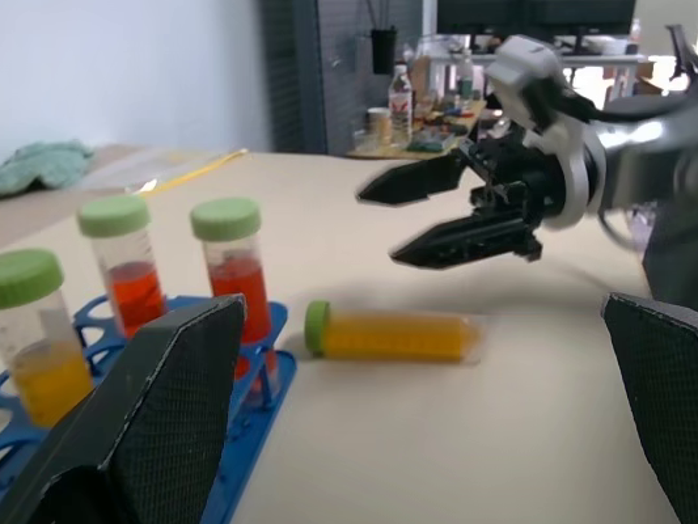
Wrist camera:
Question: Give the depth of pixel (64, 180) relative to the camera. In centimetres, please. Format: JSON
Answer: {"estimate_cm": 70.2}

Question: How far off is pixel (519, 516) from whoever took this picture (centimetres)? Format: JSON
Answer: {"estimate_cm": 22.5}

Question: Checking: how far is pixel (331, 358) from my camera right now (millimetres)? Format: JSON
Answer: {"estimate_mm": 336}

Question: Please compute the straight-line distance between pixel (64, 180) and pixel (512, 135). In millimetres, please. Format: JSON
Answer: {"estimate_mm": 606}

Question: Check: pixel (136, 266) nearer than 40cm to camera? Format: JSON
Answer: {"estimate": true}

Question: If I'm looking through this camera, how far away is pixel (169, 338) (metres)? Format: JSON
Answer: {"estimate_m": 0.073}

